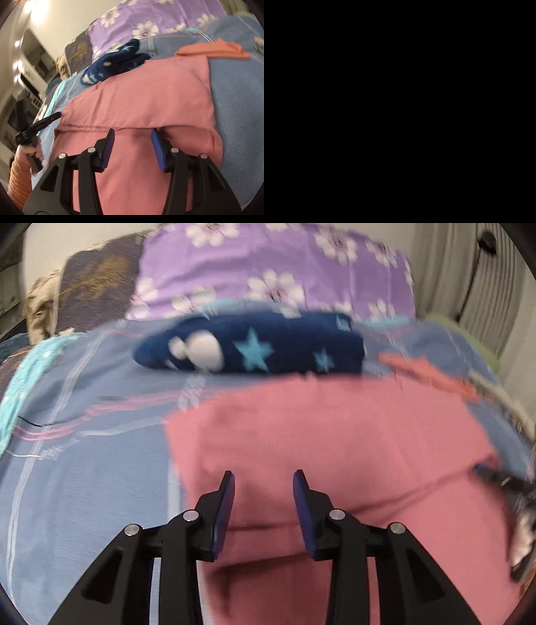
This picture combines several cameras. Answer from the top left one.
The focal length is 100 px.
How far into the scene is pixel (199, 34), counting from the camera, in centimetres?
The camera is 35.9 cm from pixel (199, 34).

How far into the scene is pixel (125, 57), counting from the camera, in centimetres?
The camera is 31.0 cm from pixel (125, 57).

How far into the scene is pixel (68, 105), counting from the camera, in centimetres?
The camera is 33.9 cm from pixel (68, 105).

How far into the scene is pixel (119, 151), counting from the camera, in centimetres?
The camera is 13.3 cm from pixel (119, 151).

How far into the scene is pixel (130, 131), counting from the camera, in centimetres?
The camera is 14.8 cm from pixel (130, 131).

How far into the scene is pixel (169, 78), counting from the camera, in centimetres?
The camera is 16.8 cm from pixel (169, 78).

